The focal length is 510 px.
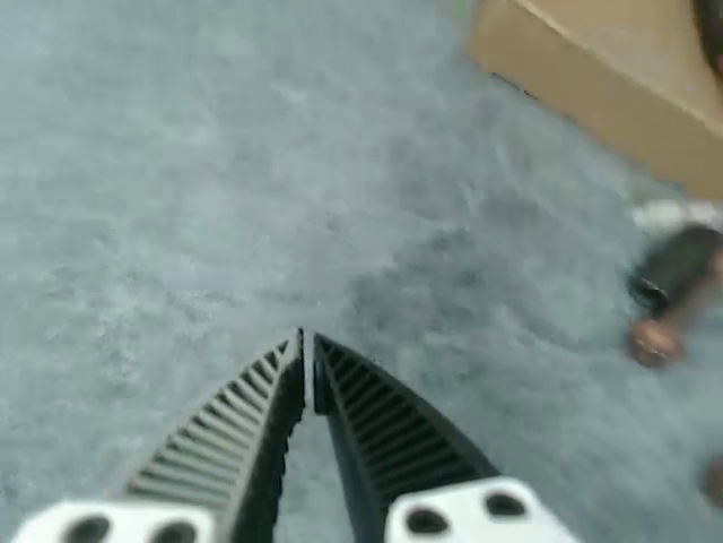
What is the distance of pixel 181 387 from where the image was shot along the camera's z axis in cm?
18.2

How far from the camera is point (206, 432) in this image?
0.091 m

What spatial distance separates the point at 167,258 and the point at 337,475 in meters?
0.100

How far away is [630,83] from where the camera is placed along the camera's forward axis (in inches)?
7.52

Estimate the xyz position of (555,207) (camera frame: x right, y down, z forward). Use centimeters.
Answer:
(7.1, -2.5, 18.6)

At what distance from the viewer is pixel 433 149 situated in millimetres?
192

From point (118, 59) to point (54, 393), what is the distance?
0.437ft

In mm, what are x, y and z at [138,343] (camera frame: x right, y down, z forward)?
(-81, 25, 186)

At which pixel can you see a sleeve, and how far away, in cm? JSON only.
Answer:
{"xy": [676, 292], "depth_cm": 17.9}

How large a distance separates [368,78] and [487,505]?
16.7cm

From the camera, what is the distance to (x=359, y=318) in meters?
0.183

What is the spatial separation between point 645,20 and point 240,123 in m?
0.158

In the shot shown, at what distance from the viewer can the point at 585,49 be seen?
19.4 centimetres

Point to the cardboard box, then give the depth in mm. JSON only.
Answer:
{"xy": [586, 78], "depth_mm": 193}

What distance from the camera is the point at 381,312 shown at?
0.182 m

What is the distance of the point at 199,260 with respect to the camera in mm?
190
